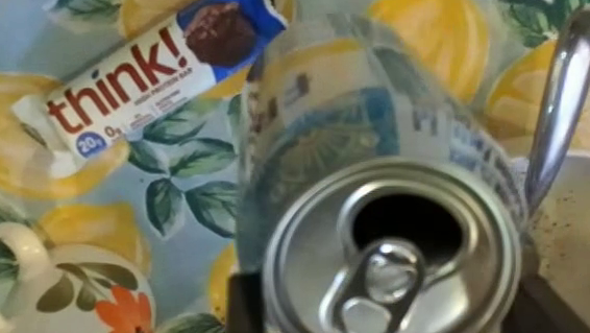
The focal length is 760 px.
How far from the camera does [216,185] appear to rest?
39.8 cm

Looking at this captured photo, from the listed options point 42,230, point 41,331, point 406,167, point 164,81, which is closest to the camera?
point 406,167

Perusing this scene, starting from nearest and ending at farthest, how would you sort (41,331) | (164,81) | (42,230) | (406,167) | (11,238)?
(406,167), (41,331), (164,81), (11,238), (42,230)

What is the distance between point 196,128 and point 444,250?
0.242 meters

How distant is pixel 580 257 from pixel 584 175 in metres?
0.058

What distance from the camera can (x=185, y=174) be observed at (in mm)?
395

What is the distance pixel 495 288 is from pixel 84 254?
0.283 meters

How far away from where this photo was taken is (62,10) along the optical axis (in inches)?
14.22

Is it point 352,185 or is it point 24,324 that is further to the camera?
point 24,324

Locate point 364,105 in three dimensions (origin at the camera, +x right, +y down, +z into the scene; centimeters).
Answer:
(1.5, -1.3, 16.6)

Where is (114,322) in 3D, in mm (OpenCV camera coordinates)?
(-87, 75, 358)

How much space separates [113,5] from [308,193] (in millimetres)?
242

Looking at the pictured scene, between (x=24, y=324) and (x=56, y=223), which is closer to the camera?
(x=24, y=324)

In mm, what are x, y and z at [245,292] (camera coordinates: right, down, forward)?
(-10, 25, 150)

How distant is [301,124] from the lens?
0.168 metres

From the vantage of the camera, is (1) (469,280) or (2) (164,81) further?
(2) (164,81)

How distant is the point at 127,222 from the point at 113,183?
0.024 meters

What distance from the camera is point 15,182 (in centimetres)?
39.5

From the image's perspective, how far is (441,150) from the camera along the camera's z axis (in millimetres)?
154

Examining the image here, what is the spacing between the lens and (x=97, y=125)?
1.192 feet

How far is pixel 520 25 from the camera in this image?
36.7 centimetres

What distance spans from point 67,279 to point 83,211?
45mm

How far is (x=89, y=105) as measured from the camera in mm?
359
